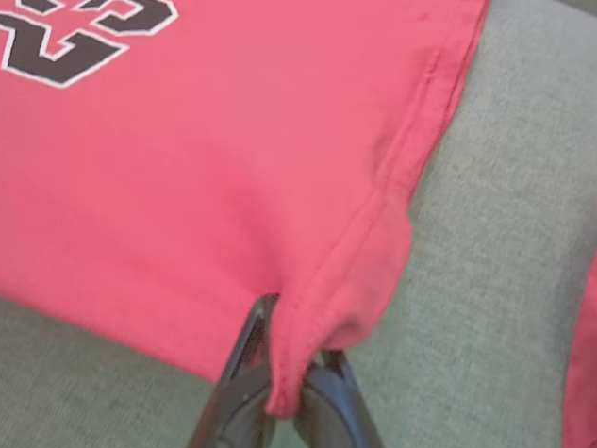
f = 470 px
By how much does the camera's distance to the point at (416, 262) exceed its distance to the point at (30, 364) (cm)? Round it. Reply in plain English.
It's 3 cm deeper.
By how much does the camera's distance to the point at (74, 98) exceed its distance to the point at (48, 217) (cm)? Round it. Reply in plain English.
It's 3 cm deeper.
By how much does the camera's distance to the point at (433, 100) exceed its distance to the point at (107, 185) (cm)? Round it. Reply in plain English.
It's 5 cm deeper.
